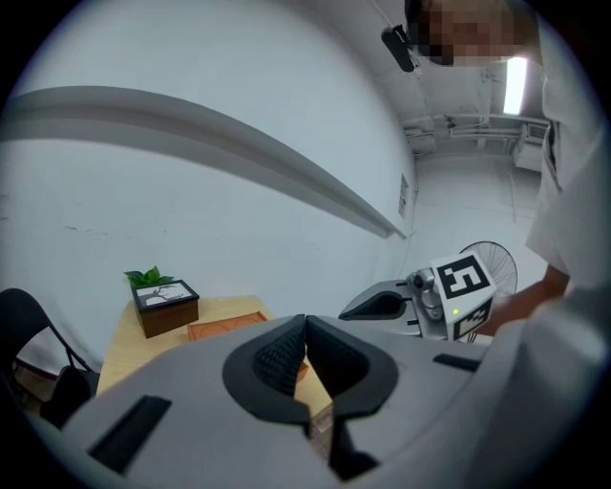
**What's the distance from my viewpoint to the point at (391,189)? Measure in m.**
Approximately 1.505 m.

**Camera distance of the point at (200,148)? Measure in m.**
It's 0.479 m away.

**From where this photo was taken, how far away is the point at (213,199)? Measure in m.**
The point at (213,199) sits about 0.566 m away.

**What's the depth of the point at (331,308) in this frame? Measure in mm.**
Looks like 1327 mm.

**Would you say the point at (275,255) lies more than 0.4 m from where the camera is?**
yes

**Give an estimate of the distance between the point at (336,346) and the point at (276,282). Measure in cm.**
The distance is about 83.2 cm.

